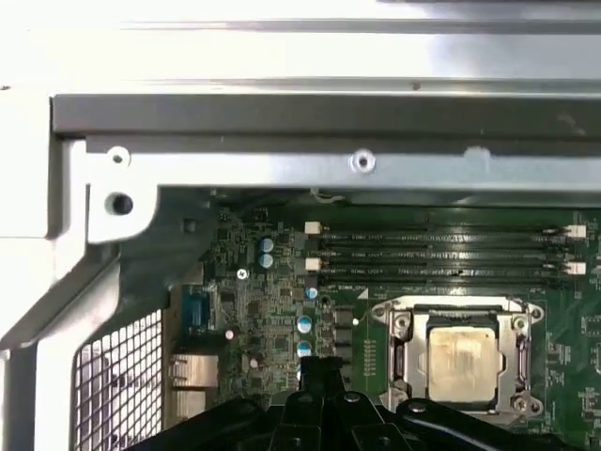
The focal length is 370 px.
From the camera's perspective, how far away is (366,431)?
0.092 m

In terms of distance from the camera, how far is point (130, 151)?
77 mm

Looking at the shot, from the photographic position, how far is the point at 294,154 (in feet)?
0.247

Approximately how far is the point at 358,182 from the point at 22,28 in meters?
0.285

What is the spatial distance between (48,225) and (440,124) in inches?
3.23

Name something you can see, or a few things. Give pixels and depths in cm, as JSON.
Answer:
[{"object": "cpu cover", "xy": [404, 350], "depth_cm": 21.6}]

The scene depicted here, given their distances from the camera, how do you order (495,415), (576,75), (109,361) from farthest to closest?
(576,75), (495,415), (109,361)

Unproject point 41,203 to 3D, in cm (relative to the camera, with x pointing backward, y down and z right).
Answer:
(-7.6, -0.5, -5.3)

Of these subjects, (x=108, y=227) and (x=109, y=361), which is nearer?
(x=108, y=227)

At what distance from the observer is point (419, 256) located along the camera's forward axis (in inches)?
8.71

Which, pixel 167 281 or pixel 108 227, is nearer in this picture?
pixel 108 227

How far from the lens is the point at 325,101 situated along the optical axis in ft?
0.242

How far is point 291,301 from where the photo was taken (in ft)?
0.733

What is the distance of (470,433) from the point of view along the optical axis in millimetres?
97

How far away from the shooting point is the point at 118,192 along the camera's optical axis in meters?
0.078

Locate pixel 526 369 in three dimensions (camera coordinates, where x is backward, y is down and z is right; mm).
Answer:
(-215, 82, 133)

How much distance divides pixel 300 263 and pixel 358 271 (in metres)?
0.035

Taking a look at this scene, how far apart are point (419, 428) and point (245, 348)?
0.138m
